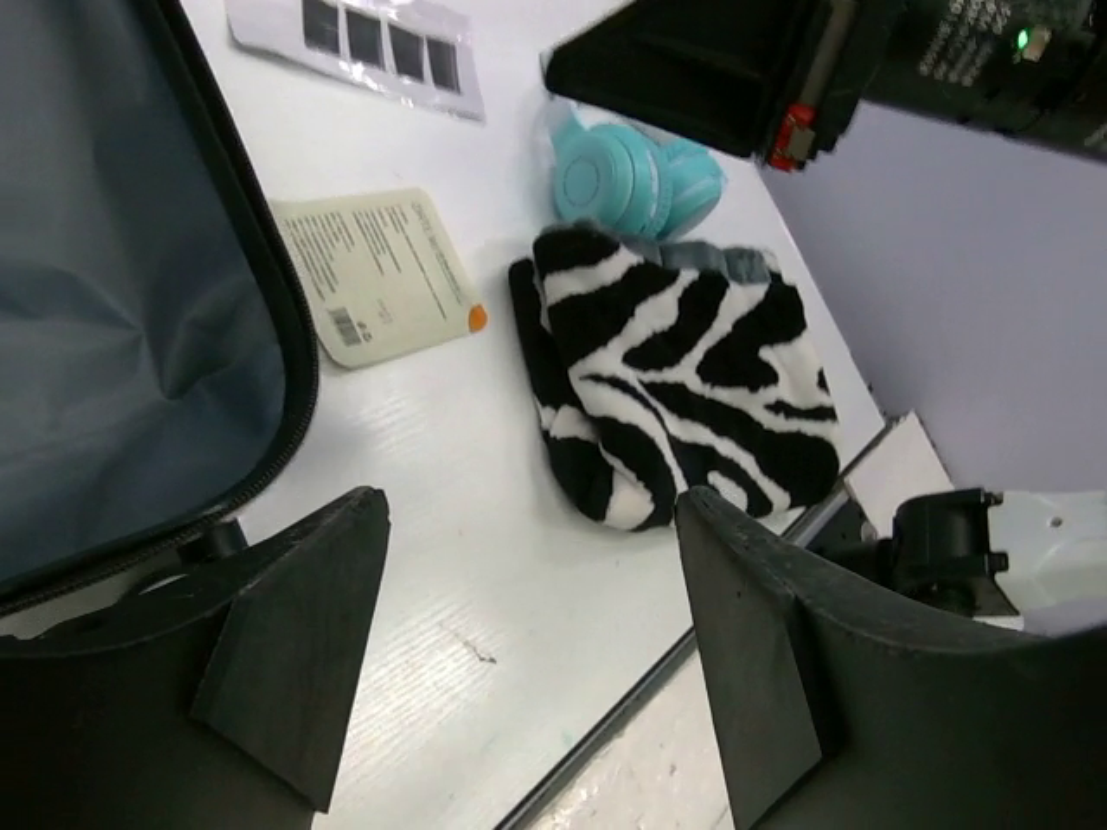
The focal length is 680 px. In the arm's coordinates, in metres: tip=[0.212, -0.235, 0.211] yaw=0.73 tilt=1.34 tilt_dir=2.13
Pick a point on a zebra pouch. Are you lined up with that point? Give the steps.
Zebra pouch: at (678, 379)
Going straight down, the gripper lands at: (279, 605)
Offset right in the image ≈ 0.225 m
Offset up in the image ≈ 0.158 m
Image right, in the arm's axes = (cos(yaw), sin(yaw)) = (cos(0.73), sin(0.73)) = (0.745, 0.667)
Image up, in the arm's axes = (-sin(yaw), cos(yaw)) = (-0.667, 0.745)
Move = offset right × image right + offset up × image up = 0.225 × (0.745, 0.667) + 0.158 × (-0.667, 0.745) = (0.062, 0.268) m
New position = tip + move = (0.212, -0.235) + (0.062, 0.268) = (0.274, 0.033) m
Distance to move = √(0.062² + 0.268²) = 0.275 m
Lined up (within 0.02 m)? 0.275 ≥ 0.02, so no
